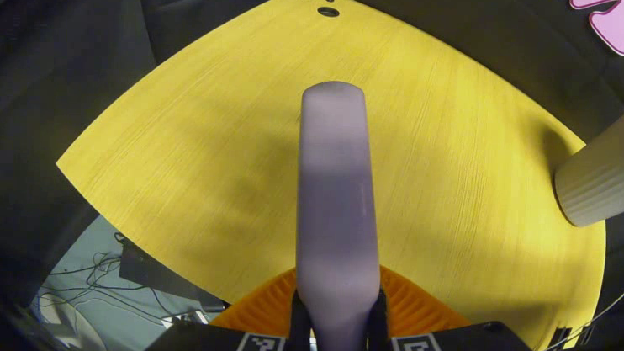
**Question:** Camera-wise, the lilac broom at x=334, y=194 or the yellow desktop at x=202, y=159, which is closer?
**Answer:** The lilac broom, by the look of it.

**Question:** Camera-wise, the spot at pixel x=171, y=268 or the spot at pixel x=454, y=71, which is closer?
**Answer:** The spot at pixel x=171, y=268, by the look of it.

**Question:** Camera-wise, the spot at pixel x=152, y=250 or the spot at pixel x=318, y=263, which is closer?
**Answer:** The spot at pixel x=318, y=263, by the look of it.

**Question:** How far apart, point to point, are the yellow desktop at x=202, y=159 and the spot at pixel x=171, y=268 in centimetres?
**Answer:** It's about 16 centimeters.

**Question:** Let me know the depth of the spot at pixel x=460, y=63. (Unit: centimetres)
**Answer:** 53 centimeters, roughly.

